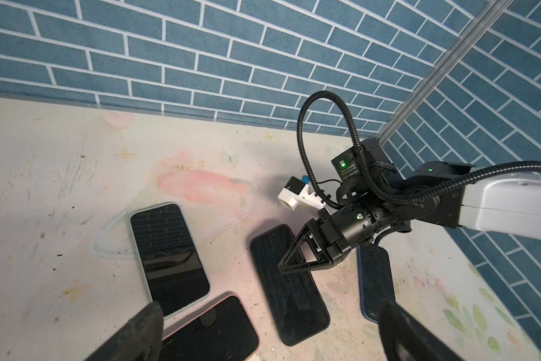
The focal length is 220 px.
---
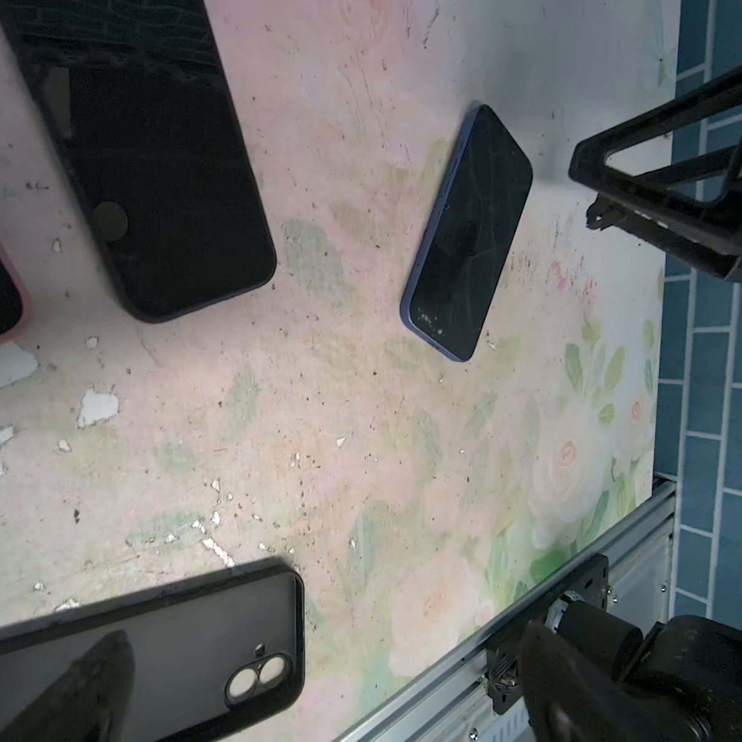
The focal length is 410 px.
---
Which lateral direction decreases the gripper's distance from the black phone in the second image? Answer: Left
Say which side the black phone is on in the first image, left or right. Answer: Right
